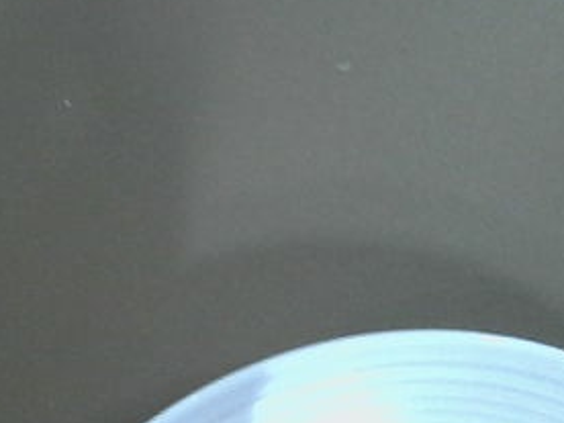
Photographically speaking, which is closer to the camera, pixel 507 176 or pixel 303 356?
pixel 303 356

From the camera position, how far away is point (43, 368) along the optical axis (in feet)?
0.793

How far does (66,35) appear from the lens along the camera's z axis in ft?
0.792

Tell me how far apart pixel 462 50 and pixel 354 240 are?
0.196ft

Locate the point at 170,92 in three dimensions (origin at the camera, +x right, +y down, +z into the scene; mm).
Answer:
(-29, -31, 247)

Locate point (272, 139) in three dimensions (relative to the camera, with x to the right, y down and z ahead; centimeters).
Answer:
(-0.3, -1.9, 25.3)

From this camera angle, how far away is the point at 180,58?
0.812 feet

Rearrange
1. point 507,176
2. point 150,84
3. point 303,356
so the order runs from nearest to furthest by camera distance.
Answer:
1. point 303,356
2. point 150,84
3. point 507,176

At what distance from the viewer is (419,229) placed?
0.262m

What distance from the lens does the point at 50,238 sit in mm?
242

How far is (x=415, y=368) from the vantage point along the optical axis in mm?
225

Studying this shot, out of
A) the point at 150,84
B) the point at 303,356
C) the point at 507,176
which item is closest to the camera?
the point at 303,356

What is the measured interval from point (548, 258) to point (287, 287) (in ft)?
0.241

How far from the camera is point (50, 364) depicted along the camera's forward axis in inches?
9.53

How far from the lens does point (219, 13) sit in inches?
9.82

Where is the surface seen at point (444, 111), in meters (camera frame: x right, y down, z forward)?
(0.044, -0.027, 0.263)

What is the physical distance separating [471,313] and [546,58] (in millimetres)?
73

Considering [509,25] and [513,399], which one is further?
[509,25]

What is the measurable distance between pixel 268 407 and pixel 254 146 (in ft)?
0.232

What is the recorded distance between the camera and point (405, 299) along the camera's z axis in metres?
0.262

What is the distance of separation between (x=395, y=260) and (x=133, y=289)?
0.071 metres

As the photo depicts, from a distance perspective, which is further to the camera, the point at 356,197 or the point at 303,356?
the point at 356,197

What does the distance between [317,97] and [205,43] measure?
0.033m
